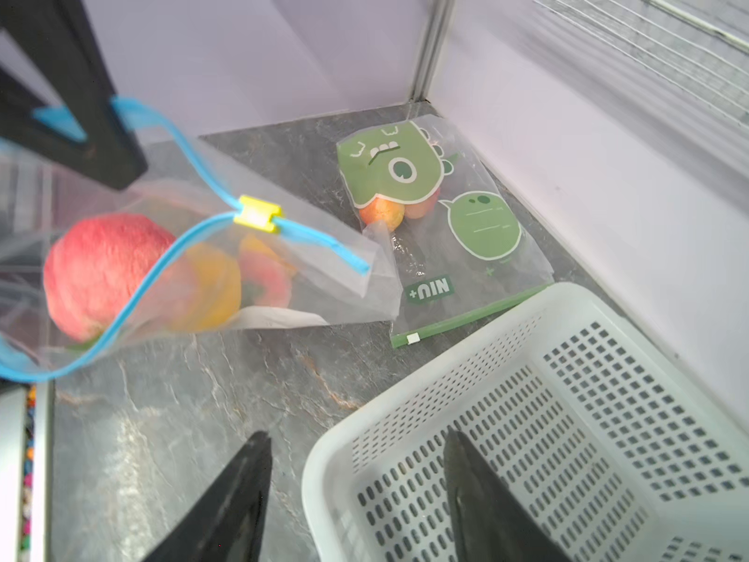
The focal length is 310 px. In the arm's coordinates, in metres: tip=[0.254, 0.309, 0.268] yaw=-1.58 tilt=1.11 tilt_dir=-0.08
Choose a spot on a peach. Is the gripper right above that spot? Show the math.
Peach: at (98, 271)
Spot straight below the gripper: (326, 494)
Error right in the image ≈ -0.115 m
Error up in the image ≈ 0.068 m
Image right, in the arm's axes = (cos(yaw), sin(yaw)) = (cos(-1.58), sin(-1.58)) = (-0.009, -1.000)
Image up, in the arm's axes = (-sin(yaw), cos(yaw)) = (1.000, -0.009)
Move = error right × image right + error up × image up = -0.115 × (-0.009, -1.000) + 0.068 × (1.000, -0.009) = (0.069, 0.114) m
Target = tip + move = (0.254, 0.309) + (0.069, 0.114) = (0.323, 0.423) m
Length of the move = √(0.069² + 0.114²) = 0.133 m
Lined up (within 0.02 m)? 0.133 ≥ 0.02, so no
